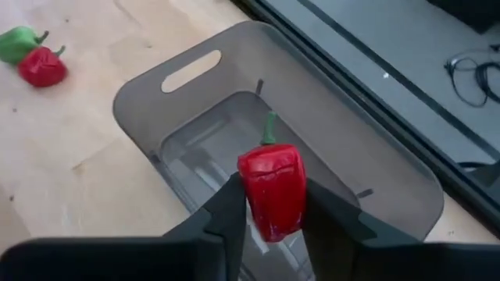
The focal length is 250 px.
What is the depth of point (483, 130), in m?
1.39
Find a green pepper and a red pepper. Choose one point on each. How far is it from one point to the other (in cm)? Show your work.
Green pepper: at (19, 40), depth ≈ 23.3 cm
Red pepper: at (271, 170), depth ≈ 9.0 cm
Difference in the image plane ≈ 24.6 cm
Depth difference = 23.3 - 9.0 = 14.3 cm
Distance = sqrt(difference in the image plane^2 + depth difference^2) = sqrt(24.6^2 + 14.3^2) = 28.5 cm
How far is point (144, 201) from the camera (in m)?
0.21
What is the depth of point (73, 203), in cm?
20.4
